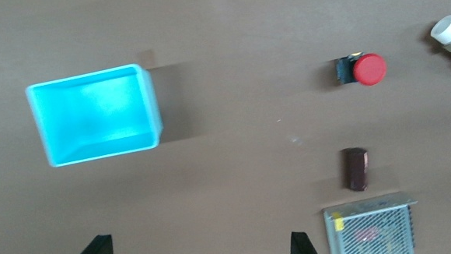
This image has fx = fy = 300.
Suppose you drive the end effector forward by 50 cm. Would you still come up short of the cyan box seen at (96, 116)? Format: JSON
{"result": false}
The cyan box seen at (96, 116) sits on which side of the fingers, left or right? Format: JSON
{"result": "left"}
